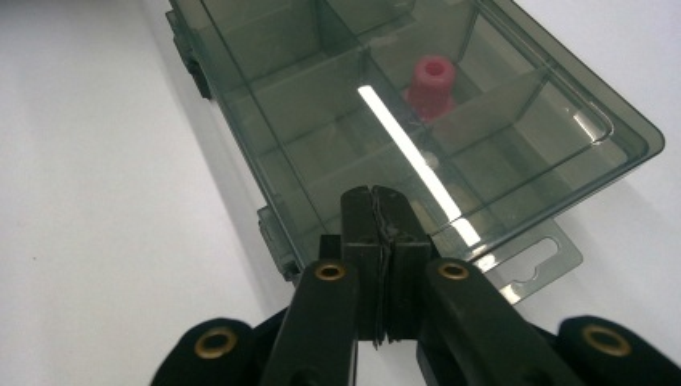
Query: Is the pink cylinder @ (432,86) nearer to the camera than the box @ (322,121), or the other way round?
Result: The pink cylinder is the nearer one.
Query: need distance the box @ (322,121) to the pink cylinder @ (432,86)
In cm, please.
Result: Close to 5.9 centimeters.
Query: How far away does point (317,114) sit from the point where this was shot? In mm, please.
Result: I'd say 172 millimeters.
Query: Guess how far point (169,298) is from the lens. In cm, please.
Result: 15.3 centimeters from the camera.
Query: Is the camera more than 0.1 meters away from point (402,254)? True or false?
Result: false
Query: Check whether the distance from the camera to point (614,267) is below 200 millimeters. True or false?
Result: true
